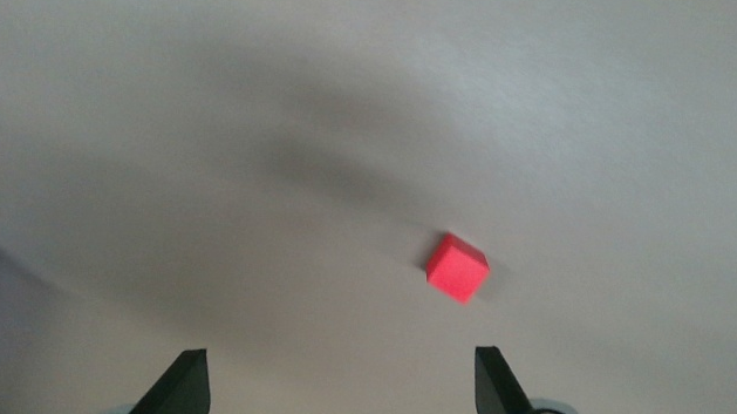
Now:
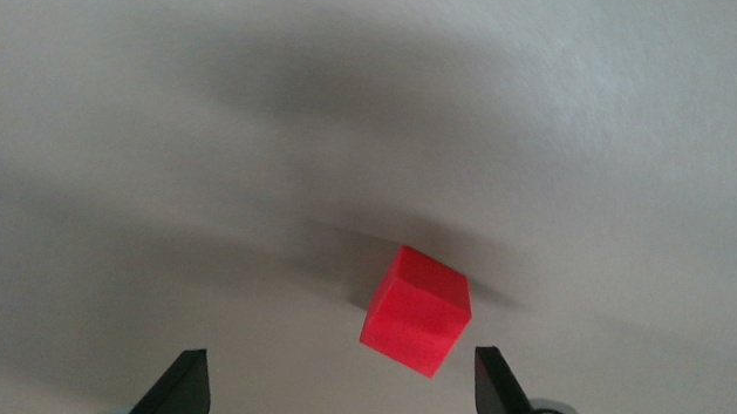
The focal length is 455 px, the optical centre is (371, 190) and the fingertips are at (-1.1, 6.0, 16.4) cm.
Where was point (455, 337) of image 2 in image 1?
[479, 280]
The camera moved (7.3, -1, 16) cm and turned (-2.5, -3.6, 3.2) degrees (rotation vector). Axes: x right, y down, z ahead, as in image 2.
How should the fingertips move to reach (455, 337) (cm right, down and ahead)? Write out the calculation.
Match in image 1: (479, 280)
Lens distortion: small
Corrected for the turn = (479, 280) rotated by (2.5, 3.6, -3.2) degrees = (513, 254)
Parallax in y = 254 − 337 = -83 px
Pixels from centre = 254 − 190 = 64 px
Depth = (focal length × move down − pixels from centre × move ahead) ÷ parallax = (455 × (-1) − 64 × 16) ÷ (-83) = (-455 − 1024) ÷ (-83) = -1479 ÷ (-83) = 17.8 cm
Right of the camera = (x − centre x) × depth ÷ focal length = (455 − 371) × 17.8 ÷ 455 = 3.3 cm
Down from the camera = (y − centre y) × depth ÷ focal length = (337 − 190) × 17.8 ÷ 455 = 5.8 cm
Offset = (right, down, depth) − fingertips = (3.3, 5.8, 17.8) − (-1.1, 6.0, 16.4) = (4.4, -0.2, 1.4) cm
Is that point where the fingertips would close? maybe
